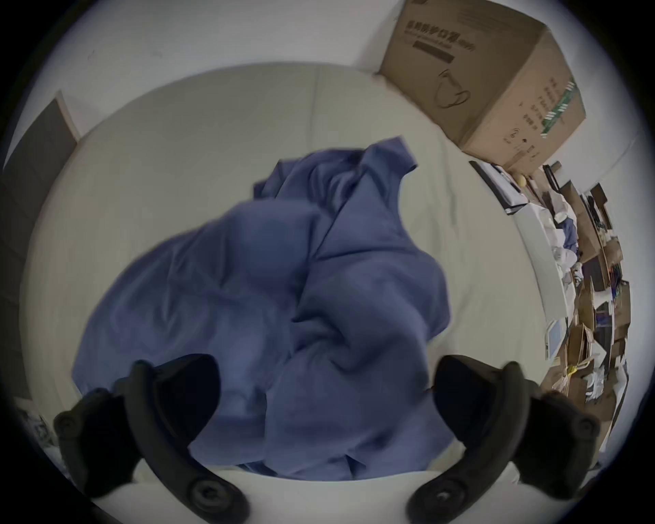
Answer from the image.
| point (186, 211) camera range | 0.181 meters. |
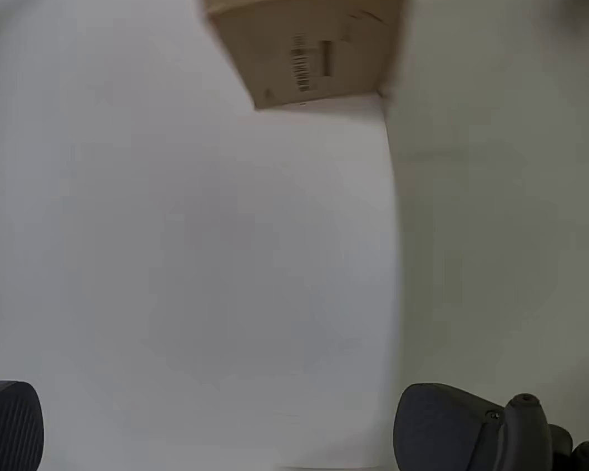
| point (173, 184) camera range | 1.222 meters. |
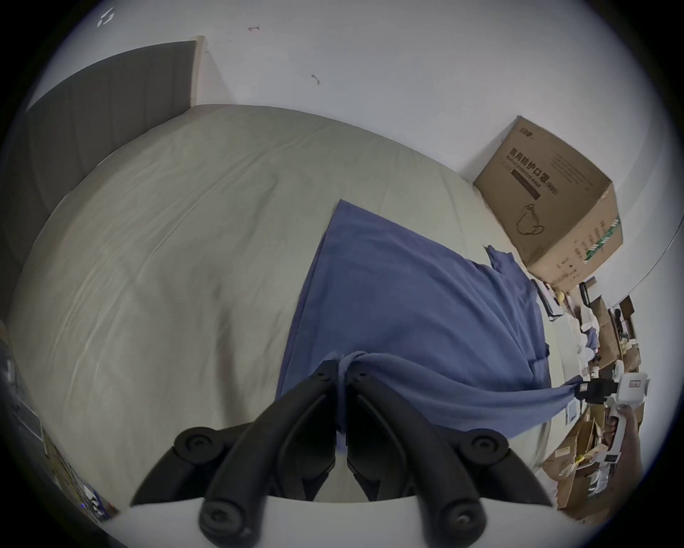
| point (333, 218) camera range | 0.315 meters. |
